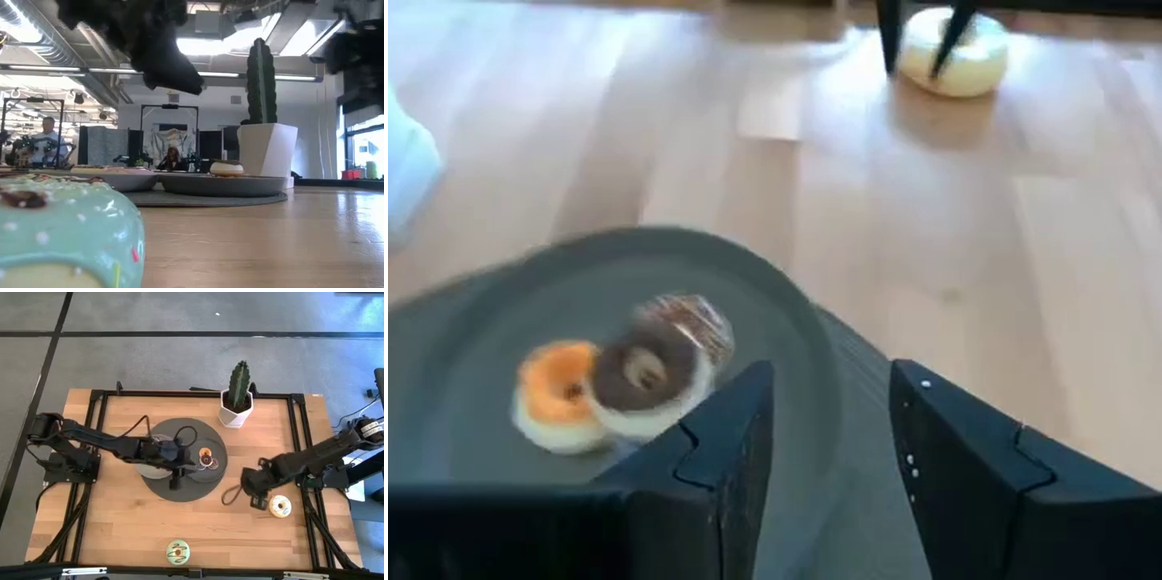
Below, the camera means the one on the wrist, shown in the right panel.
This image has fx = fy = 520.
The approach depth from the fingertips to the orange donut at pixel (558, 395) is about 9.9 centimeters.
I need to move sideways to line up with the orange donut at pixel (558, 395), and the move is 10.9 centimeters to the left.
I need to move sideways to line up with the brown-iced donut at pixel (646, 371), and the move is 6.7 centimeters to the left.
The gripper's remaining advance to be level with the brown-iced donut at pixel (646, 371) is 9.1 centimeters.
